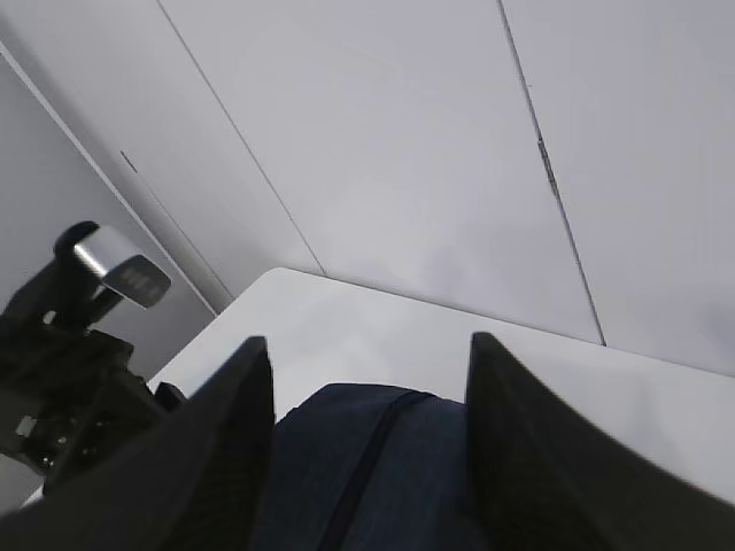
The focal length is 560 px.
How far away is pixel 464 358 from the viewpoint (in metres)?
0.544

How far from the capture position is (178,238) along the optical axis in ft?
3.650

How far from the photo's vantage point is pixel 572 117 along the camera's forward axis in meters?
0.352

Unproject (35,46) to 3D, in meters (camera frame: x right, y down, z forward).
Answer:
(-0.537, -0.334, 0.911)

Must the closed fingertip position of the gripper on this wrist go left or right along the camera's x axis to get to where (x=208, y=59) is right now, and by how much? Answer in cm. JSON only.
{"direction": "left", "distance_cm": 16.8}

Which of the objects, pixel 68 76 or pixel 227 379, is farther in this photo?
pixel 68 76

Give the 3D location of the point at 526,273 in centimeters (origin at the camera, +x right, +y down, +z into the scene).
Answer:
(13.5, 1.7, 48.7)

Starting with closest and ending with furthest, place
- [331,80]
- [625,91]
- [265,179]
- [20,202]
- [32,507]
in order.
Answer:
[32,507] < [625,91] < [331,80] < [265,179] < [20,202]

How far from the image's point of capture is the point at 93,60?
79.4cm

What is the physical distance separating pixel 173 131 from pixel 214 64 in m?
0.219

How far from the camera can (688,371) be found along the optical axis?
429mm

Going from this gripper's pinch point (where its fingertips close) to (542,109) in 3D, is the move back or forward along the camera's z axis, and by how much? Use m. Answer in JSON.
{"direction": "forward", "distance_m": 0.241}

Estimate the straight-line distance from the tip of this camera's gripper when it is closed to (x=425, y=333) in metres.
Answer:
0.484

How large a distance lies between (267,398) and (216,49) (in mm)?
532

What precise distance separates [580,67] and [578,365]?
259mm

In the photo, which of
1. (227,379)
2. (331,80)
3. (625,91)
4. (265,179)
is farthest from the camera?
(265,179)

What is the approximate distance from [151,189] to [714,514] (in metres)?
1.061

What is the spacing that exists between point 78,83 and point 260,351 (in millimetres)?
935

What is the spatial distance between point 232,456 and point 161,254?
122.1 cm

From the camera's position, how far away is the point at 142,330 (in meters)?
1.239

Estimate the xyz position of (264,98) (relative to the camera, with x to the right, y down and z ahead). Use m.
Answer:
(-0.107, -0.159, 0.572)

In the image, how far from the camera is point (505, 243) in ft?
1.565

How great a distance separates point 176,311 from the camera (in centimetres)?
128.9

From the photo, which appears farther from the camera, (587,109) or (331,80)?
(331,80)

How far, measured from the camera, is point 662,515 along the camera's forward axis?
0.199ft

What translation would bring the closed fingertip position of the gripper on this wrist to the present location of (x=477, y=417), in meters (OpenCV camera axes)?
(0.022, 0.006, -0.012)
